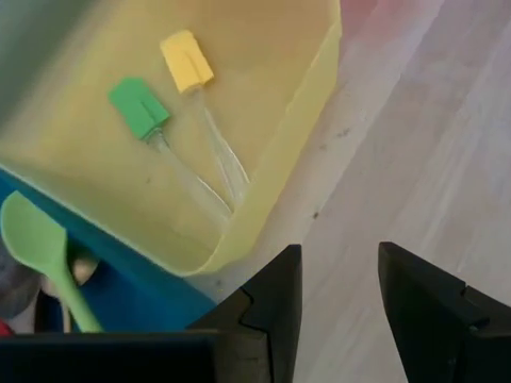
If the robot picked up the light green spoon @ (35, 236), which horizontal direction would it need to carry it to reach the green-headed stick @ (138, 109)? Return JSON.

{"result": "right"}

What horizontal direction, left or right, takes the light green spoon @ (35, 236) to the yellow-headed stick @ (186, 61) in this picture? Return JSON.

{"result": "right"}

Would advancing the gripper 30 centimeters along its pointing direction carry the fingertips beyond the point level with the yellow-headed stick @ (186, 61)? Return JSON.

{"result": true}

